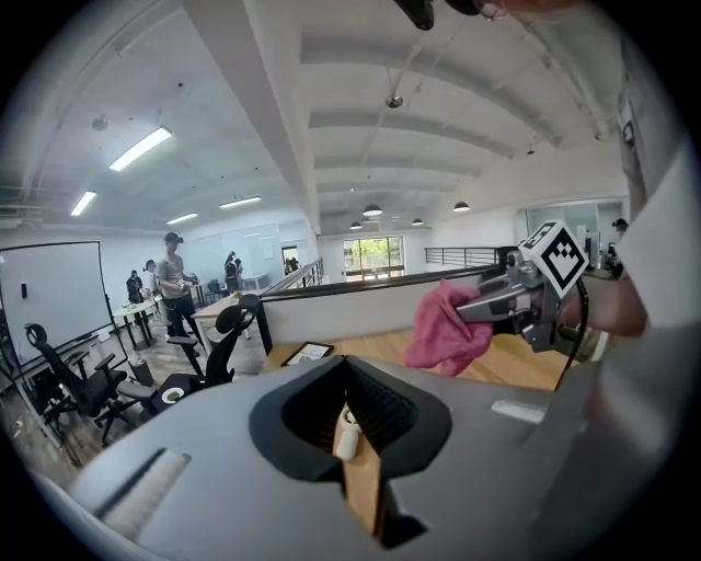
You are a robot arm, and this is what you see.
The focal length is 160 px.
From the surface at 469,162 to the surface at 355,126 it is 4.0 m.
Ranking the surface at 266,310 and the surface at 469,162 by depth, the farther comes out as the surface at 469,162.
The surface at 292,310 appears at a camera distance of 0.8 m.
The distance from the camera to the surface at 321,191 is 5.2 m.
